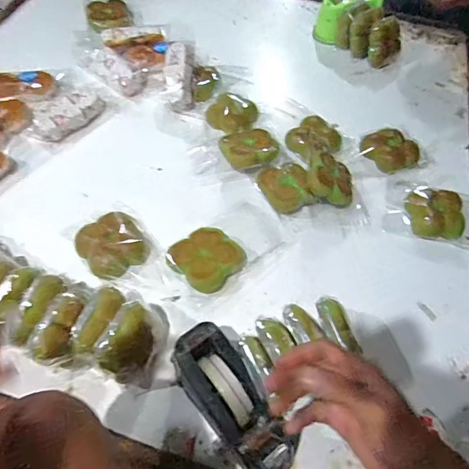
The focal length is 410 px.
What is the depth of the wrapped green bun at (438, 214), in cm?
75.5
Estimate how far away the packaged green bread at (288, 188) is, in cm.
77.4
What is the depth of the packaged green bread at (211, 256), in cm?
68.9
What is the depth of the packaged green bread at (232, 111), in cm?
88.1
